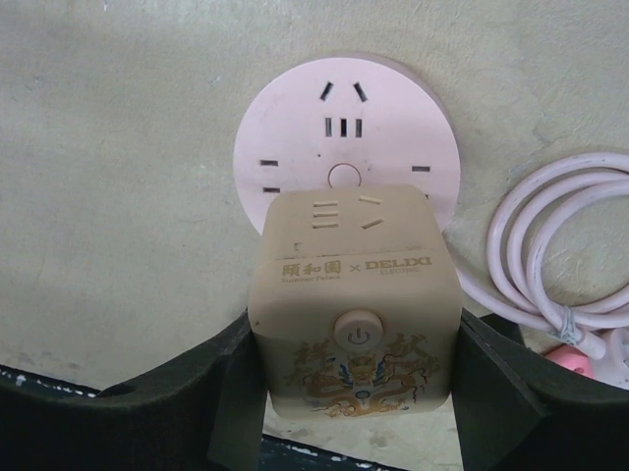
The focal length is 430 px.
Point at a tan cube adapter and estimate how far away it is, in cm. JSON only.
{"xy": [357, 294], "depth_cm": 10.6}
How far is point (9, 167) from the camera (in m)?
0.233
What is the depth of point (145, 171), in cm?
22.6
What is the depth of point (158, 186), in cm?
23.0
